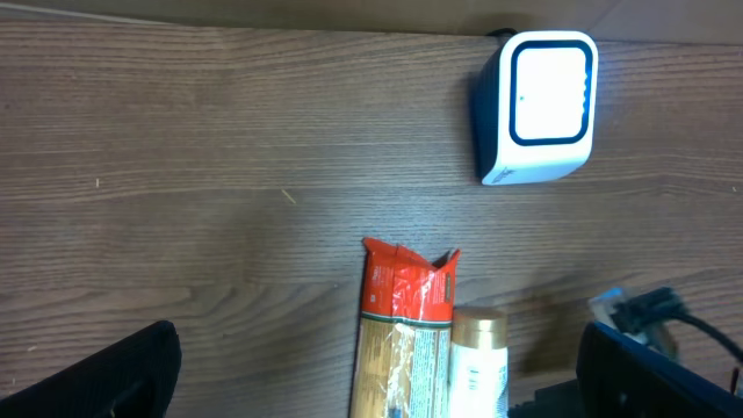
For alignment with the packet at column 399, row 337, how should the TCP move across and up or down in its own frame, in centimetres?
2.3 right, then 16.1 down

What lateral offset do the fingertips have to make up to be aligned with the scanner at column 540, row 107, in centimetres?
14.3 right

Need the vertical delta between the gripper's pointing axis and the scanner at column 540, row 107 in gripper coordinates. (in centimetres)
1.1 up

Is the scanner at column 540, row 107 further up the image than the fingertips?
yes

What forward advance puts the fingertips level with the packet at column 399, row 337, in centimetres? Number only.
16.5

